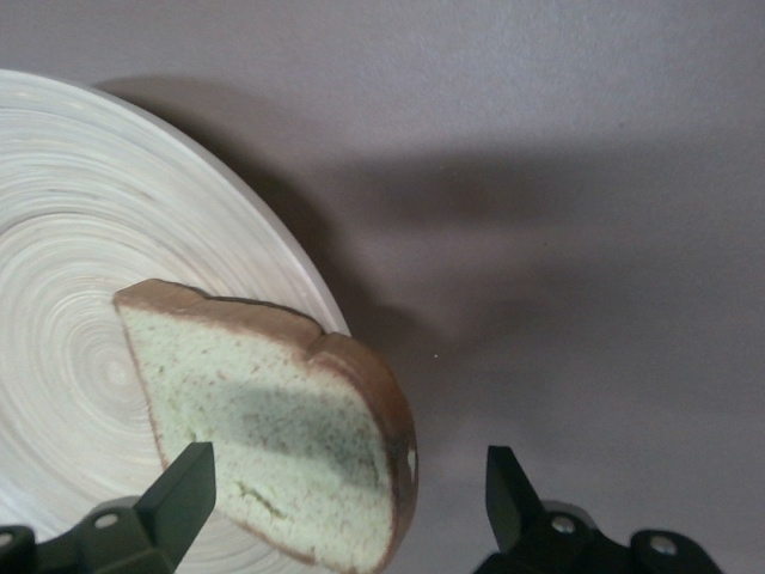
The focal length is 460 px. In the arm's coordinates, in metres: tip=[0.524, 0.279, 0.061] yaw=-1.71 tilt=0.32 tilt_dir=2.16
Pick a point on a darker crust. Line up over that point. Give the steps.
Darker crust: pixel (336, 352)
Spot straight below the gripper: (355, 457)
Error right in the image ≈ -0.007 m
Error up in the image ≈ 0.037 m
Image right, in the arm's axes = (cos(yaw), sin(yaw)) = (cos(-1.71), sin(-1.71)) = (-0.139, -0.990)
Image up, in the arm's axes = (-sin(yaw), cos(yaw)) = (0.990, -0.139)
Move = error right × image right + error up × image up = -0.007 × (-0.139, -0.990) + 0.037 × (0.990, -0.139) = (0.038, 0.002) m
New position = tip + move = (0.524, 0.279) + (0.038, 0.002) = (0.562, 0.281) m
Distance to move = √(0.038² + 0.002²) = 0.038 m
Lined up before the move (within 0.02 m)? 0.038 ≥ 0.02, so no
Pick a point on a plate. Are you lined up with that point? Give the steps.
Plate: pixel (115, 202)
Spot straight below the gripper: (355, 457)
Error right in the image ≈ -0.120 m
Error up in the image ≈ 0.081 m
Image right, in the arm's axes = (cos(yaw), sin(yaw)) = (cos(-1.71), sin(-1.71)) = (-0.139, -0.990)
Image up, in the arm's axes = (-sin(yaw), cos(yaw)) = (0.990, -0.139)
Move = error right × image right + error up × image up = -0.120 × (-0.139, -0.990) + 0.081 × (0.990, -0.139) = (0.097, 0.108) m
New position = tip + move = (0.524, 0.279) + (0.097, 0.108) = (0.621, 0.387) m
Distance to move = √(0.097² + 0.108²) = 0.145 m
Lined up (within 0.02 m)? 0.145 ≥ 0.02, so no
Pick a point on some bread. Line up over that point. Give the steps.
Bread: pixel (304, 415)
Spot straight below the gripper: (355, 457)
Error right in the image ≈ -0.020 m
Error up in the image ≈ 0.011 m
Image right, in the arm's axes = (cos(yaw), sin(yaw)) = (cos(-1.71), sin(-1.71)) = (-0.139, -0.990)
Image up, in the arm's axes = (-sin(yaw), cos(yaw)) = (0.990, -0.139)
Move = error right × image right + error up × image up = -0.020 × (-0.139, -0.990) + 0.011 × (0.990, -0.139) = (0.014, 0.018) m
New position = tip + move = (0.524, 0.279) + (0.014, 0.018) = (0.538, 0.297) m
Distance to move = √(0.014² + 0.018²) = 0.023 m
Lined up before the move (within 0.02 m)? 0.023 ≥ 0.02, so no
